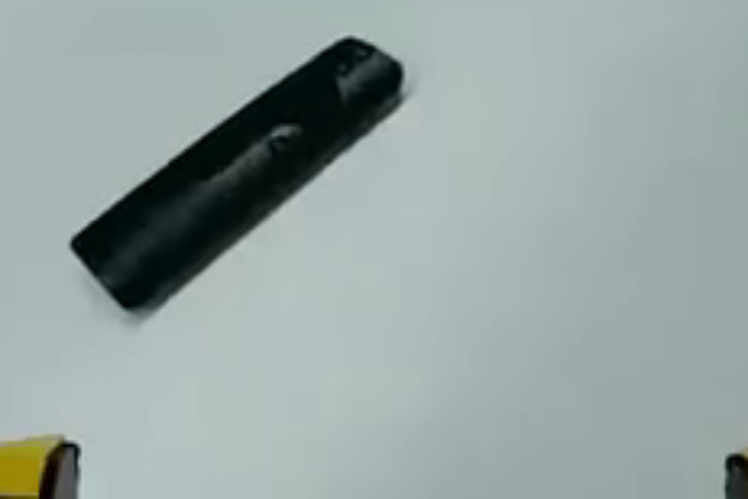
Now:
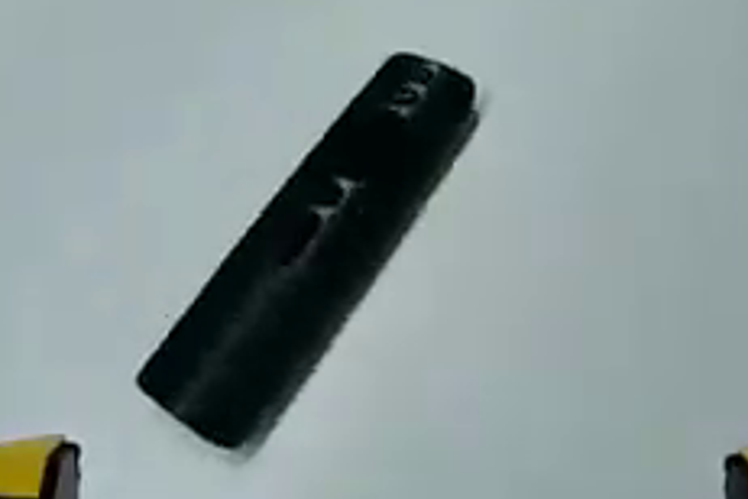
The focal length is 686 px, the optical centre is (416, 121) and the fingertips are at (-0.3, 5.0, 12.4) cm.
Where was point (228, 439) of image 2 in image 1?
[130, 302]
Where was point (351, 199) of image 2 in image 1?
[276, 139]
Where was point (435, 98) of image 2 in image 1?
[368, 76]
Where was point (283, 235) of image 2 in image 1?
[214, 157]
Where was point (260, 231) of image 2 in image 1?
[198, 151]
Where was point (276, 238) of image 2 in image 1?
[209, 158]
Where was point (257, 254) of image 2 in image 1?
[190, 167]
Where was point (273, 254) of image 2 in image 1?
[202, 169]
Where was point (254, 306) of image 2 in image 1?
[176, 204]
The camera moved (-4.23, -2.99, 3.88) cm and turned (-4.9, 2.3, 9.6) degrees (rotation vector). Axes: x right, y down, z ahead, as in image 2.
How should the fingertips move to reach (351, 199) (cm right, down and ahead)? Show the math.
Same point in image 1: (276, 139)
Lens distortion: small
Without the rotation = (276, 139) rotated by (4.9, -2.3, -9.6) degrees = (247, 106)
Parallax in x = 247 − 351 = -104 px
Pixels from centre = 247 − 416 = -169 px
Depth = (focal length × move right − pixels from centre × move ahead) ÷ parallax = (686 × (-4.23) − (-169) × 3.88) ÷ (-104) = (-2901.78 − (-655.72)) ÷ (-104) = -2246.06 ÷ (-104) = 21.6 cm
Right of the camera = (x − centre x) × depth ÷ focal length = (351 − 416) × 21.6 ÷ 686 = -2.0 cm
Down from the camera = (y − centre y) × depth ÷ focal length = (199 − 121) × 21.6 ÷ 686 = 2.5 cm
From the fingertips = (right, down, depth) − fingertips = (-2.0, 2.5, 21.6) − (-0.3, 5.0, 12.4) = (-1.7, -2.5, 9.2) cm
Between the fingers? no
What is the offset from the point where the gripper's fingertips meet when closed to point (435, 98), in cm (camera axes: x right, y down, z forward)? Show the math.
Same point in image 1: (368, 76)
Lens distortion: small
Without the rotation = (368, 76) rotated by (4.9, -2.3, -9.6) degrees = (328, 28)
Parallax in x = 328 − 435 = -107 px
Pixels from centre = 328 − 416 = -88 px
Depth = (focal length × move right − pixels from centre × move ahead) ÷ parallax = (686 × (-4.23) − (-88) × 3.88) ÷ (-107) = (-2901.78 − (-341.44)) ÷ (-107) = -2560.34 ÷ (-107) = 23.9 cm
Right of the camera = (x − centre x) × depth ÷ focal length = (435 − 416) × 23.9 ÷ 686 = 0.7 cm
Down from the camera = (y − centre y) × depth ÷ focal length = (98 − 121) × 23.9 ÷ 686 = -0.8 cm
From the fingertips = (right, down, depth) − fingertips = (0.7, -0.8, 23.9) − (-0.3, 5.0, 12.4) = (1.0, -5.8, 11.5) cm
Between the fingers? no
